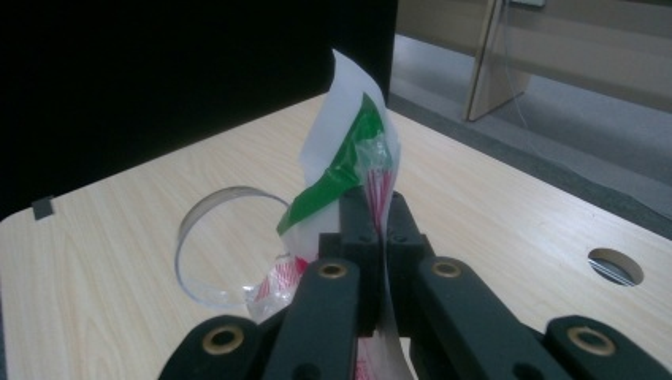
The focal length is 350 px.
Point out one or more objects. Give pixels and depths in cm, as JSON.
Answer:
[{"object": "bag", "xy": [349, 159], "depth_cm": 11.9}]

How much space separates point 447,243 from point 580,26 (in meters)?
1.342

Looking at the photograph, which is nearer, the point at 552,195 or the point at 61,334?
the point at 61,334

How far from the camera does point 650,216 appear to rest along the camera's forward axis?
1.259 meters

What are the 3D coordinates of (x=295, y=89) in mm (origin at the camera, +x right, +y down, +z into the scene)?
(-134, -340, 1166)

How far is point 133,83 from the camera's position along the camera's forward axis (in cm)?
85.2

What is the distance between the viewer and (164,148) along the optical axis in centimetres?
96.9

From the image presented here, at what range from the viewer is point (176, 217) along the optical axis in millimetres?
438

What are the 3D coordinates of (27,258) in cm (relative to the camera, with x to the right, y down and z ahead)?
(-35.7, 8.0, 39.7)

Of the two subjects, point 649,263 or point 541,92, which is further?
point 541,92

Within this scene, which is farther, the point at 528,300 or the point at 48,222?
the point at 48,222

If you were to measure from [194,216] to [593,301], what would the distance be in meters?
0.370

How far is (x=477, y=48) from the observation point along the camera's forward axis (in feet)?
5.097

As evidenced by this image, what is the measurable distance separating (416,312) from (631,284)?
1.311 feet

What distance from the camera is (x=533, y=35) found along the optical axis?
139.1 cm

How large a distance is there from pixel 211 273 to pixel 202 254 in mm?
33

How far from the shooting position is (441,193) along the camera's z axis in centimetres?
45.5

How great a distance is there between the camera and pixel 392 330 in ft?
0.242
